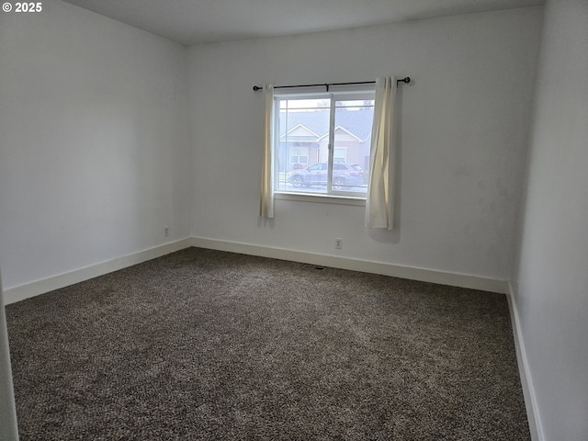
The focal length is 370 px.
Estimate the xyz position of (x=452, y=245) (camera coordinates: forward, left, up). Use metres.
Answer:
(3.80, -1.61, -0.26)

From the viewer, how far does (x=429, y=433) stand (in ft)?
5.84

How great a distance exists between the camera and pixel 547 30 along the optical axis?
111 inches

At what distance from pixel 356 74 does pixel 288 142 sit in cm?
109

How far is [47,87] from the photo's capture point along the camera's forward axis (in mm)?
3287

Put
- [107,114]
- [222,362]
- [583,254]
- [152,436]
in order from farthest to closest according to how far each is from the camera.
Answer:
[107,114] → [222,362] → [152,436] → [583,254]

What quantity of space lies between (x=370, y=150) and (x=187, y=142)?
249 centimetres

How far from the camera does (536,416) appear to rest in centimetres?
176

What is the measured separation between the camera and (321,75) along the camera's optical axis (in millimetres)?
4160

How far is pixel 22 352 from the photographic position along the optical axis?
241 cm

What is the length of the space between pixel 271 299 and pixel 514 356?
190 cm

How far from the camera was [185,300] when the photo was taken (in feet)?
10.9

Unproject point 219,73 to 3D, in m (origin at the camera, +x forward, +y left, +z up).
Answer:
(4.70, 0.94, 1.85)

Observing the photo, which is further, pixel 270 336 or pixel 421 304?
pixel 421 304

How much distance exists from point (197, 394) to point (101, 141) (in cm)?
292

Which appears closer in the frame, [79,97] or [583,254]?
[583,254]

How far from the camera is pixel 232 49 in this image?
457 centimetres

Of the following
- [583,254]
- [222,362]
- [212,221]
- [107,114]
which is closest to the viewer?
[583,254]

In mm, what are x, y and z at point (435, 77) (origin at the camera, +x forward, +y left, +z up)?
(3658, -1378, 1396)

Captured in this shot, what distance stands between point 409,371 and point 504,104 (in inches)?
102

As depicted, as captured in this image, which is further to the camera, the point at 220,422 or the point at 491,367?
the point at 491,367

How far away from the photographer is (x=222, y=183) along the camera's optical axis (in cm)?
489

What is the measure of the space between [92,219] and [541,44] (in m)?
4.41
